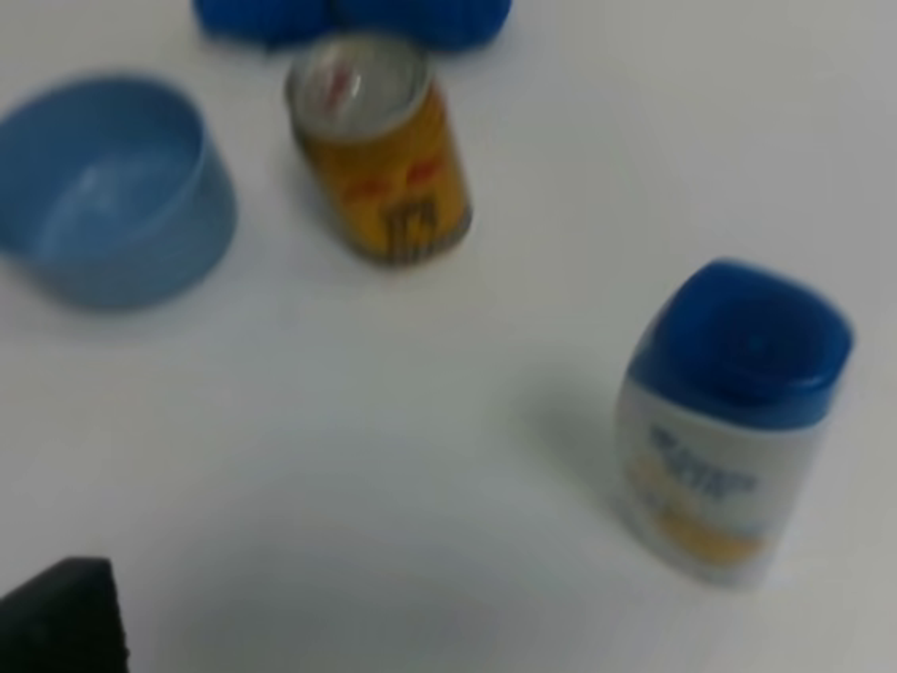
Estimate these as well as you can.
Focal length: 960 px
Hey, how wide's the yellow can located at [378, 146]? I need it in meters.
around 0.060 meters
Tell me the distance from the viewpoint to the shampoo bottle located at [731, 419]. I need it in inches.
around 9.4 inches
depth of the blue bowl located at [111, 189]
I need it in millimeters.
around 491 millimeters
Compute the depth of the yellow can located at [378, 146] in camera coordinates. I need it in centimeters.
around 38.5 centimeters
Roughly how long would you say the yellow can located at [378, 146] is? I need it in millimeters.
around 100 millimeters
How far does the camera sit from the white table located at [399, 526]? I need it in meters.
around 0.388 meters
